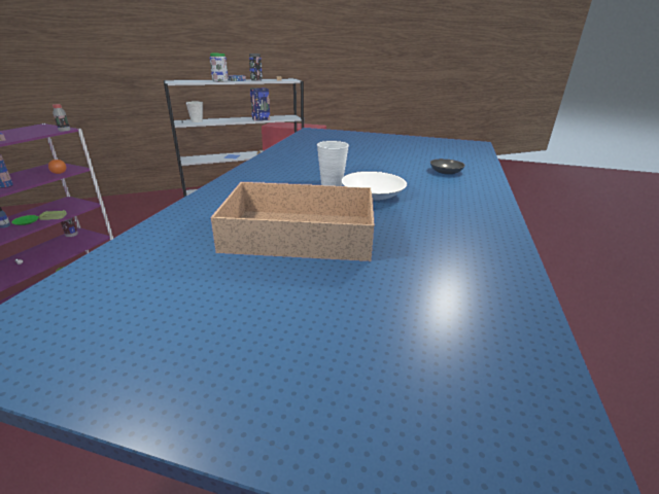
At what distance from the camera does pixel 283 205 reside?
0.879 m

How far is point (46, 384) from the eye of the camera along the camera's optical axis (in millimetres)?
445

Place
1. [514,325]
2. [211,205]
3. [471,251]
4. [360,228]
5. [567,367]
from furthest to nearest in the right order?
[211,205]
[471,251]
[360,228]
[514,325]
[567,367]

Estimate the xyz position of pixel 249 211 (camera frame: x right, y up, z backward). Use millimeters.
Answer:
(-191, 85, -893)

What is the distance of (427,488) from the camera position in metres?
0.350

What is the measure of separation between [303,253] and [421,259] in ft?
0.746

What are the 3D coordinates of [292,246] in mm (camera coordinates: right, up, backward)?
(-69, 1, -705)

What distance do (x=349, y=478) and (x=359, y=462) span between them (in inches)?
0.73

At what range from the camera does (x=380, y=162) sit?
4.241ft

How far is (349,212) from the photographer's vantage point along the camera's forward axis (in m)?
0.876

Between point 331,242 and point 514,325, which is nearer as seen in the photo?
point 514,325

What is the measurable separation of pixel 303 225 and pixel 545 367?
0.430 m

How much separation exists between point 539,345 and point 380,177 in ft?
2.158

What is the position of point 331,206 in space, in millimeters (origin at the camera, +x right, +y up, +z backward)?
(4, 95, -872)

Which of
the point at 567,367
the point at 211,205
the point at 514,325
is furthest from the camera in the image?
the point at 211,205

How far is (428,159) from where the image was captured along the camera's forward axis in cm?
133.9

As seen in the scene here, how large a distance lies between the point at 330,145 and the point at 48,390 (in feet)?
2.777

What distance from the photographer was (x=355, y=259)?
2.328 feet

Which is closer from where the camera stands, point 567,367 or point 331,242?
point 567,367

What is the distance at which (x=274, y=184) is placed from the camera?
856 millimetres

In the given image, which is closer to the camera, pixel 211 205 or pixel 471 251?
pixel 471 251

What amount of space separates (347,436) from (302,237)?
0.378m

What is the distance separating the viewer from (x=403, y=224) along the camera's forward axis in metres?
0.853
